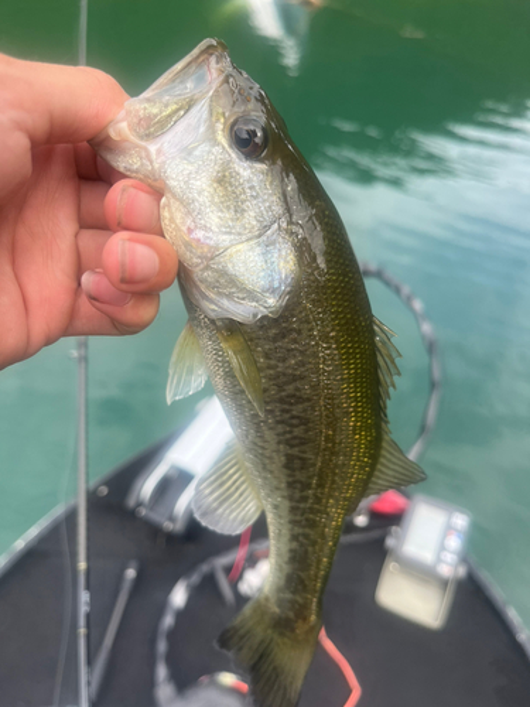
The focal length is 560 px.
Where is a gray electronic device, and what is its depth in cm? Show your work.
Pixel: (424, 562)
Endpoints: (409, 620), (441, 501)
Span in pixels = sqrt((441 - 409)^2 + (620 - 501)^2) = 123 px
Actual span ≈ 13.0 cm
Depth = focal length * actual span / span in pixels = 560 * 13.0 / 123 = 59.2 cm
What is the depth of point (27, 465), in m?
0.82
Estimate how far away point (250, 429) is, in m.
0.39
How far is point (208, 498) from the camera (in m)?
0.43
